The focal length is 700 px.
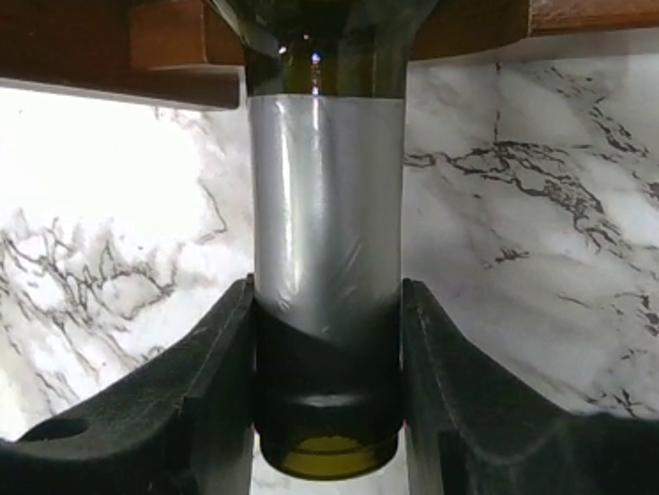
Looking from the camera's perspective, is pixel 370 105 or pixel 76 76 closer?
pixel 370 105

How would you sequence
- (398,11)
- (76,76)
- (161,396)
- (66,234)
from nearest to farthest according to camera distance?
(161,396) → (398,11) → (76,76) → (66,234)

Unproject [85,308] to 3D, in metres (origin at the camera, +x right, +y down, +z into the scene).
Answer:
(-0.080, 0.020, 0.234)

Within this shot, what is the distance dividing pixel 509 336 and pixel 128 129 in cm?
13.2

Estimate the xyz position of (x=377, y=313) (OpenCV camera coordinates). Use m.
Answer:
(0.009, 0.012, 0.127)

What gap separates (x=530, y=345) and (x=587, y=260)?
0.080 ft

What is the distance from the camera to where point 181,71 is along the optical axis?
16.8 cm

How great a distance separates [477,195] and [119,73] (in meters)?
0.09

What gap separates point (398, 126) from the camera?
12.5 centimetres

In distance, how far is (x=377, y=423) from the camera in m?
0.13

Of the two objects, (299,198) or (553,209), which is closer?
(299,198)

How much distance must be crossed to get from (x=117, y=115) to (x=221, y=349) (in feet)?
0.44

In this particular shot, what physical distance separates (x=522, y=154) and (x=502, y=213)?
0.048ft

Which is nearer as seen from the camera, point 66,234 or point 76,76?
point 76,76

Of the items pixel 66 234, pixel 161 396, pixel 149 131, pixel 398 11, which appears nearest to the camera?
pixel 161 396

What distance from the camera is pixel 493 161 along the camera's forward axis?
163mm

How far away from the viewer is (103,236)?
8.94 inches

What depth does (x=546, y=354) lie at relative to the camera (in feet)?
0.53

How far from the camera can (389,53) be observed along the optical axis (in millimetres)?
118

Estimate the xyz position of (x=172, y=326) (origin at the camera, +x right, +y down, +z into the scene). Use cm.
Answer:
(-4.8, 2.4, 21.6)

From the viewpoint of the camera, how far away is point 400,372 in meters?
0.13

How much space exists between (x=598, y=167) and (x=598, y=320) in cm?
3.5

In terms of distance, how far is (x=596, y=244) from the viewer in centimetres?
15.4
